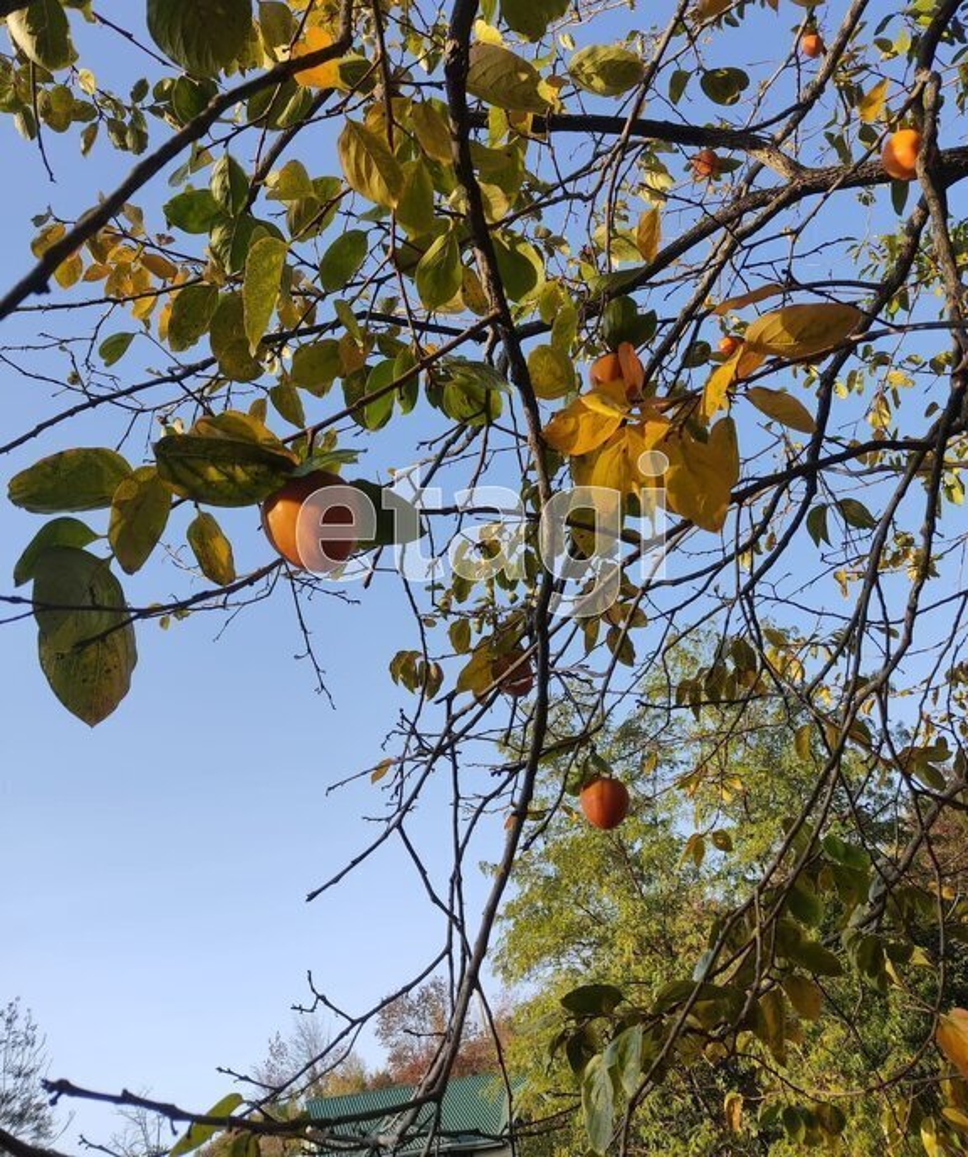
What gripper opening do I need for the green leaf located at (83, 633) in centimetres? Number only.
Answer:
6.0
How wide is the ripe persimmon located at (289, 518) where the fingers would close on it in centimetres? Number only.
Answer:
7.2
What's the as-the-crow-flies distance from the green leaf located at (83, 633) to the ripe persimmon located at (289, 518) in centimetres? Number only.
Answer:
19.0
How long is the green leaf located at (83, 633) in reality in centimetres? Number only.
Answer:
11.9
